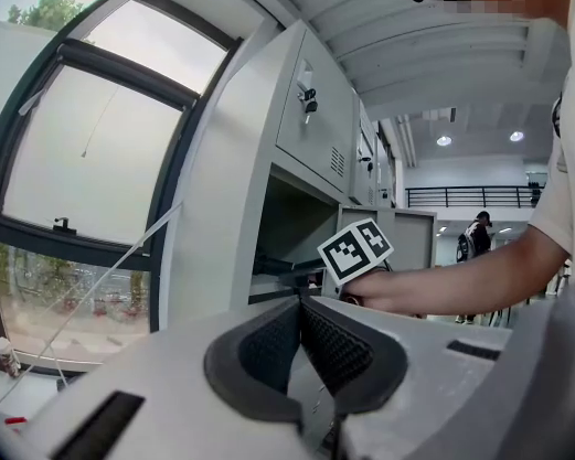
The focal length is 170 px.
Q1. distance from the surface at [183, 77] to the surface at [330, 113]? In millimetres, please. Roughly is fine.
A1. 934

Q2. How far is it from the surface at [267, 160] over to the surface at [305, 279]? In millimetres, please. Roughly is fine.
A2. 200

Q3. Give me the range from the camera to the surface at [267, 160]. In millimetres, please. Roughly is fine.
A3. 239

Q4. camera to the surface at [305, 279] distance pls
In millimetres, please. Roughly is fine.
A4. 272

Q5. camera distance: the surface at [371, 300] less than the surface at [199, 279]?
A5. Yes

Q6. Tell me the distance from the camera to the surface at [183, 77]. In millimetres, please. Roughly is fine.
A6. 638

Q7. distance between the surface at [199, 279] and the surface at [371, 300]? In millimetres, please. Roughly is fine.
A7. 299

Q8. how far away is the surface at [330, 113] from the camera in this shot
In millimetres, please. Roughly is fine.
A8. 362

